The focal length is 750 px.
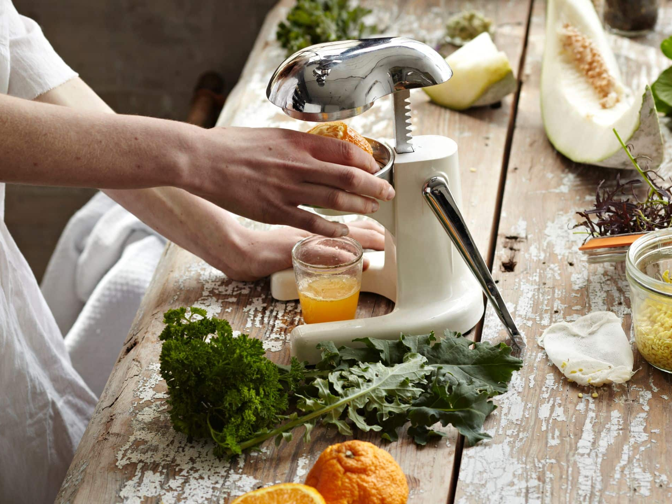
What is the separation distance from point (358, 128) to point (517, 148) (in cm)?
32

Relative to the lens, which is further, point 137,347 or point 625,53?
point 625,53

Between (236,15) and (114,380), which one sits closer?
(114,380)

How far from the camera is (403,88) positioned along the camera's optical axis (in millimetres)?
861

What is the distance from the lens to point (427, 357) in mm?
895

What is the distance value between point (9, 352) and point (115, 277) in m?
0.46

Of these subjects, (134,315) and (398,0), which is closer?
(134,315)

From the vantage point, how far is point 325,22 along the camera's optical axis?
1.82 meters

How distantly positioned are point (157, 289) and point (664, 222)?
0.74 m

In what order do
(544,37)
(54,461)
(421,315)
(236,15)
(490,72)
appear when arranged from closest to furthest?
(421,315), (54,461), (490,72), (544,37), (236,15)

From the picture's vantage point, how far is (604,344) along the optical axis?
932 mm

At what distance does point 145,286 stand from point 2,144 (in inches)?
32.4

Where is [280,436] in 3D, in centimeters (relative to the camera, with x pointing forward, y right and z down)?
(80, -6, 20)

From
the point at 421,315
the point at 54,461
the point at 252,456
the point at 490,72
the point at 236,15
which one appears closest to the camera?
the point at 252,456

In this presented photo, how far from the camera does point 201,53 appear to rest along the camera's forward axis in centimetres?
277

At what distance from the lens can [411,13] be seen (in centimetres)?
202

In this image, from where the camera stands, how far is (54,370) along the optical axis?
3.86 ft

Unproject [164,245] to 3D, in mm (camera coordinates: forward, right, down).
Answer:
(1753, -403, -16)

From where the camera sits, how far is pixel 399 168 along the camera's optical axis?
2.97ft

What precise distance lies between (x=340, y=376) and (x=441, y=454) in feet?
0.47

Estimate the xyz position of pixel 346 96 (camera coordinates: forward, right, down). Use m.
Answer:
(0.82, 0.01, -0.17)

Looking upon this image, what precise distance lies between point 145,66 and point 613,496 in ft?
8.11

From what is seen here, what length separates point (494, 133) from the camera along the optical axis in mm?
1515
